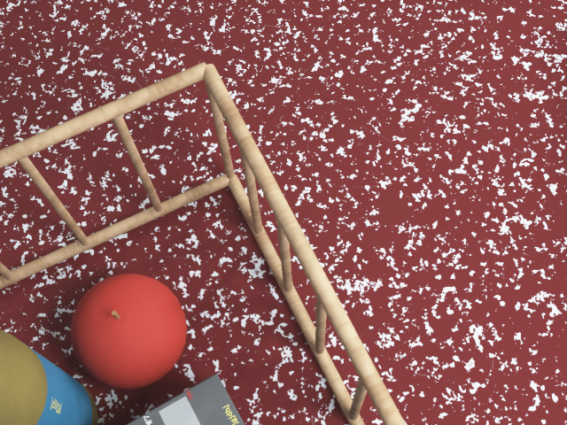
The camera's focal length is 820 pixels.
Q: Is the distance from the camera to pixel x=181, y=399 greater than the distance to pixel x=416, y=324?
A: no
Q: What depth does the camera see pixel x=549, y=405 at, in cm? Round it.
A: 52
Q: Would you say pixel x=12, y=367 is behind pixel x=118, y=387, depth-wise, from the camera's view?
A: no
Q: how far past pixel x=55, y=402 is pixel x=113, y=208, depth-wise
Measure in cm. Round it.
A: 14
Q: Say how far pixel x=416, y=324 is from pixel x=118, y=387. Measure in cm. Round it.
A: 20
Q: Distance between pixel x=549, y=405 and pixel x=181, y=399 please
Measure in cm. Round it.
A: 23
